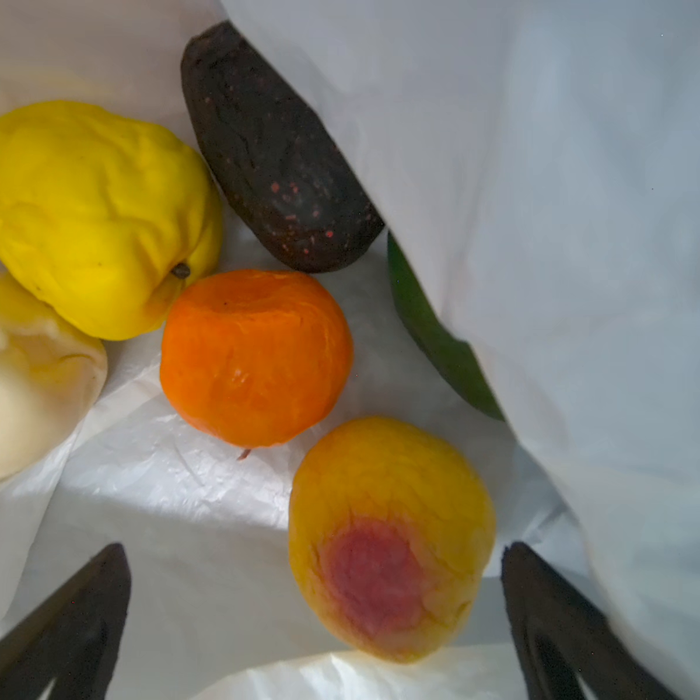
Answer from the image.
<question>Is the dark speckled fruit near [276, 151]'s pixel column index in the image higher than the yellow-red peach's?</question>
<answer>no</answer>
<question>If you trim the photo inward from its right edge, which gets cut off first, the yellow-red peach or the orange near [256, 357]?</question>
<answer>the yellow-red peach</answer>
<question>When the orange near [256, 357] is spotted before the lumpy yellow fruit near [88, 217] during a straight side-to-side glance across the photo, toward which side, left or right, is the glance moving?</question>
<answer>left</answer>
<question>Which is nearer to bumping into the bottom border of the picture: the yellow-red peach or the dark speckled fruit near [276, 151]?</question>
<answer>the yellow-red peach</answer>
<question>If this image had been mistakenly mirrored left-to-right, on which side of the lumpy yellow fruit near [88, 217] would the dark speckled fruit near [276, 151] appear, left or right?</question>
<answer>left</answer>
